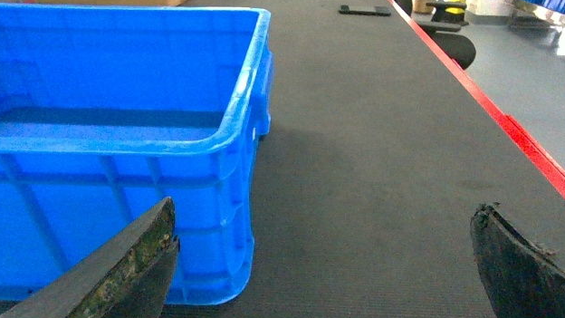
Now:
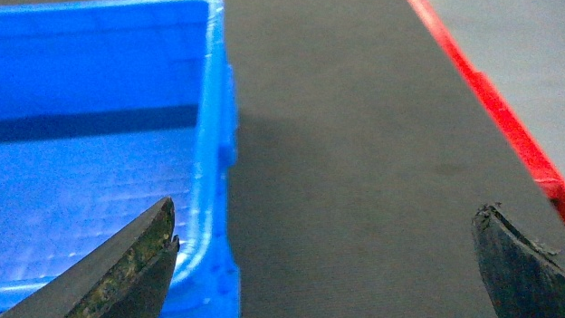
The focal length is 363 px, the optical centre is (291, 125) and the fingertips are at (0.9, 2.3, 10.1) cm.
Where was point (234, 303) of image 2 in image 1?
[245, 267]
